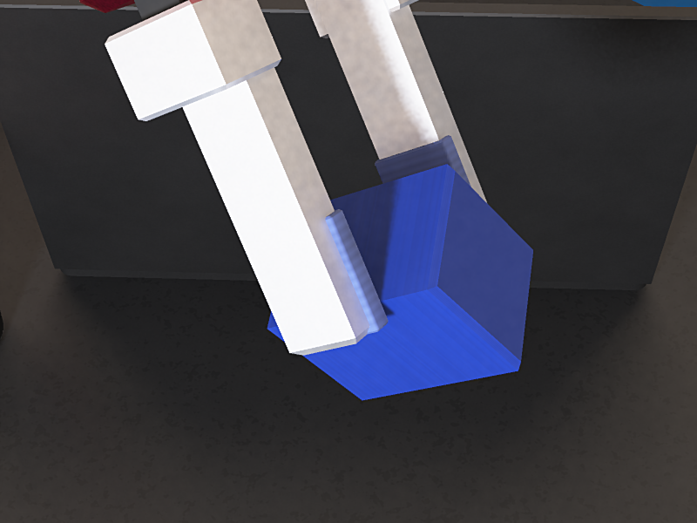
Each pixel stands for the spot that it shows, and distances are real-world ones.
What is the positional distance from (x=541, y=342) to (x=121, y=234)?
244 mm

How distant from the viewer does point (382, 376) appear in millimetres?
322

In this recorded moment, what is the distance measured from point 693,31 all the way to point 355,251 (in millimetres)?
347

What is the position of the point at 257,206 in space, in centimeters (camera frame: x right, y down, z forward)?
(-2.0, -1.2, 28.2)

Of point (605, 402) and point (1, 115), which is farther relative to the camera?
point (605, 402)

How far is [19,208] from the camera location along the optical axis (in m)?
0.816

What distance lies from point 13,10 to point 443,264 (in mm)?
364

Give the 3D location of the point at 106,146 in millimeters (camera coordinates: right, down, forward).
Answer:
(-124, -59, 667)

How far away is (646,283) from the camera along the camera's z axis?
29.62 inches

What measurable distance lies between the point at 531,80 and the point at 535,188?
3.33 inches

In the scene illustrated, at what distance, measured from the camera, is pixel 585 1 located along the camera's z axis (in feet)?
3.212

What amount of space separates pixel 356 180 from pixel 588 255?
14.5cm

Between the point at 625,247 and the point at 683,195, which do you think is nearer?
the point at 625,247

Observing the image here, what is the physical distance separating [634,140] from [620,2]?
364 mm

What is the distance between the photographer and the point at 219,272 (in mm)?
761

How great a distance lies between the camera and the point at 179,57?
26.4 centimetres

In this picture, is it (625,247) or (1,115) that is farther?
(625,247)

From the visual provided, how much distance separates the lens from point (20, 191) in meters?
0.828

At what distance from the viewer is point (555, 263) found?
0.739 m

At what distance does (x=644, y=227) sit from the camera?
70.6cm

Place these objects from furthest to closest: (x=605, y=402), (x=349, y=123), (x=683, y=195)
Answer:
(x=683, y=195) → (x=605, y=402) → (x=349, y=123)

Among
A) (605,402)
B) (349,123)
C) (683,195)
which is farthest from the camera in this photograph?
(683,195)

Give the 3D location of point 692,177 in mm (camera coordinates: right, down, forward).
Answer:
(220, -54, 832)
